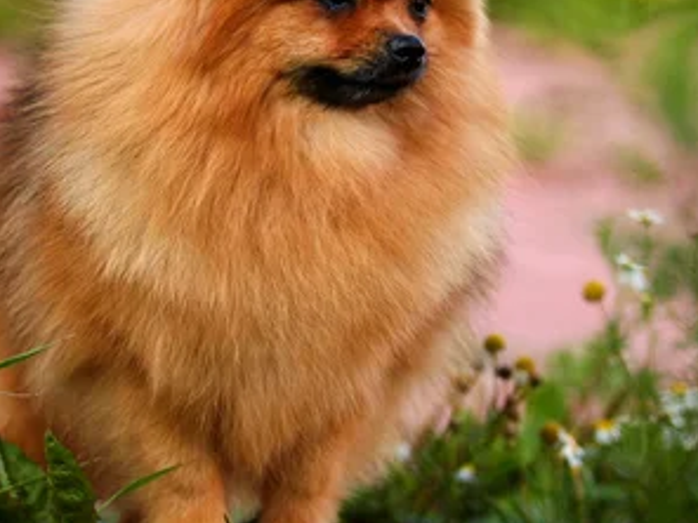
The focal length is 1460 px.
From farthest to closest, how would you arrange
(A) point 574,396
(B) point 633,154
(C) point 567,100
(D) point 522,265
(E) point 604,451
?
(D) point 522,265 → (A) point 574,396 → (E) point 604,451 → (B) point 633,154 → (C) point 567,100

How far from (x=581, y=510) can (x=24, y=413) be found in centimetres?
138

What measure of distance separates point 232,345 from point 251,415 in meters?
0.18

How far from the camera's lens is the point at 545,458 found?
3.99 meters

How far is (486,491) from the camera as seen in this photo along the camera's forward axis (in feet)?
13.0

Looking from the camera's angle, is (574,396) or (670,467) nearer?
(670,467)

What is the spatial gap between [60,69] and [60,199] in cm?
31

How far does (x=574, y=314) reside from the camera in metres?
6.48

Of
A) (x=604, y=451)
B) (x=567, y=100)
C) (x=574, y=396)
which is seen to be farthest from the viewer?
(x=574, y=396)

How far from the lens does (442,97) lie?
3343 millimetres

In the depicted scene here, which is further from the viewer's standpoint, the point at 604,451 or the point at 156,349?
the point at 604,451

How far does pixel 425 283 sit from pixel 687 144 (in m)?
2.15

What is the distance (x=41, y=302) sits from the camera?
3.09 metres

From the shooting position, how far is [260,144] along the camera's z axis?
311cm

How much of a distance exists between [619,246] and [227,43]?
162 cm

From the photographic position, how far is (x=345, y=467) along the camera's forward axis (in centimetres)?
334

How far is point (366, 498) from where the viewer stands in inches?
162

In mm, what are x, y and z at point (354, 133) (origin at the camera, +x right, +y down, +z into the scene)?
(13, -284, 3221)

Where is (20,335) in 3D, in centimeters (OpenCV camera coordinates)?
(-72, 16, 320)

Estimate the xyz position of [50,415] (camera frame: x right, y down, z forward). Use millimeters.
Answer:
(-663, 343, 3272)

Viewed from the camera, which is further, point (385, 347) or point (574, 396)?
point (574, 396)

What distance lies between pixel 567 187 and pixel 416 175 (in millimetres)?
5264

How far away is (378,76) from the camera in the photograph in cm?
315
